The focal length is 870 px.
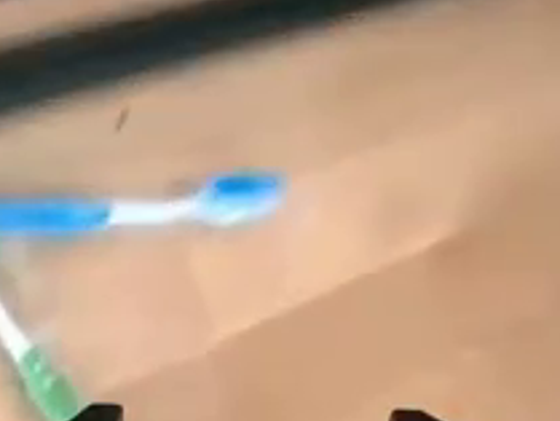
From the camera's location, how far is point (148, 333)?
0.991 feet

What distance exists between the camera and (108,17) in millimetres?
292

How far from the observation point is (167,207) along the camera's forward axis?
0.306 m

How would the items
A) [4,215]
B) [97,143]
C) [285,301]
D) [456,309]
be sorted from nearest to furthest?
[4,215] < [97,143] < [285,301] < [456,309]

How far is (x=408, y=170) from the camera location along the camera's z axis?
0.376 metres

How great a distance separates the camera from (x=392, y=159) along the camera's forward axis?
0.370 m

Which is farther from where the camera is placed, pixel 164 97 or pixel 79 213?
pixel 164 97

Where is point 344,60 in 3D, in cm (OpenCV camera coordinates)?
(2.4, -5.9, 35.9)

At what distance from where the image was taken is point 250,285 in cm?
32.8

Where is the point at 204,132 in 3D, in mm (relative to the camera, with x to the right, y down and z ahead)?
(-28, -28, 320)

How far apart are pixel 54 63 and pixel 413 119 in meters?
0.163

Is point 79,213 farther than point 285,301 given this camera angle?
No

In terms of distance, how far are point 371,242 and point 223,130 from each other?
8.1 cm

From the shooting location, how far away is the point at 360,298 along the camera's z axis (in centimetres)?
35.7

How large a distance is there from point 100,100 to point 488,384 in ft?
0.712

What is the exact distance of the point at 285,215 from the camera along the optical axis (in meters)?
0.338

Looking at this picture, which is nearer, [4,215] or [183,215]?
[4,215]

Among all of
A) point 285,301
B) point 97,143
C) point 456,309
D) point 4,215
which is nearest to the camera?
point 4,215

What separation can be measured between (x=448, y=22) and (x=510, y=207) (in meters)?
0.087

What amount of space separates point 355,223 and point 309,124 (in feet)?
0.145

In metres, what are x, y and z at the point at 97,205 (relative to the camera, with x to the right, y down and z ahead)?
(-0.062, -0.002, 0.291)

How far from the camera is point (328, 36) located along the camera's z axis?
13.96 inches

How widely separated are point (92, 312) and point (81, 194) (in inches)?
1.59
